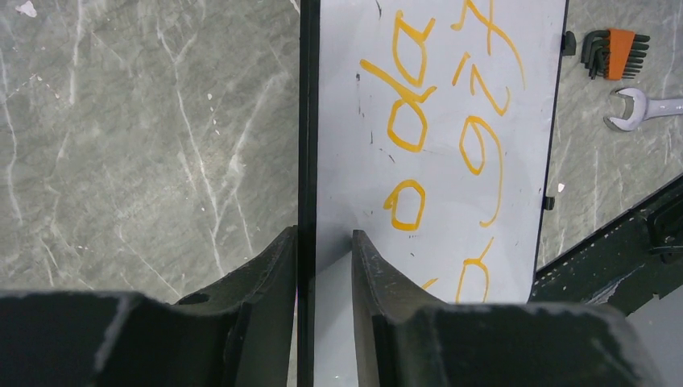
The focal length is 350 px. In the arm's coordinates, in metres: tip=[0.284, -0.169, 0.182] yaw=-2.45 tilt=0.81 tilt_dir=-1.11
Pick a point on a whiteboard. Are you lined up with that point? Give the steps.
Whiteboard: at (437, 86)
Spot straight below the gripper: (326, 236)
Offset right in the picture ≈ 0.064 m
Offset up in the picture ≈ 0.071 m
Picture right, in the arm's axes = (cos(yaw), sin(yaw)) = (cos(-2.45), sin(-2.45)) = (-0.770, -0.638)
Picture up, in the arm's axes = (-sin(yaw), cos(yaw)) = (0.638, -0.770)
Move = offset right × picture right + offset up × picture up = 0.064 × (-0.770, -0.638) + 0.071 × (0.638, -0.770) = (-0.004, -0.096) m
Target = tip + move = (0.284, -0.169) + (-0.004, -0.096) = (0.280, -0.265) m
Distance to move = √((-0.004)² + (-0.096)²) = 0.096 m
Lined up (within 0.02 m)? 0.096 ≥ 0.02, so no
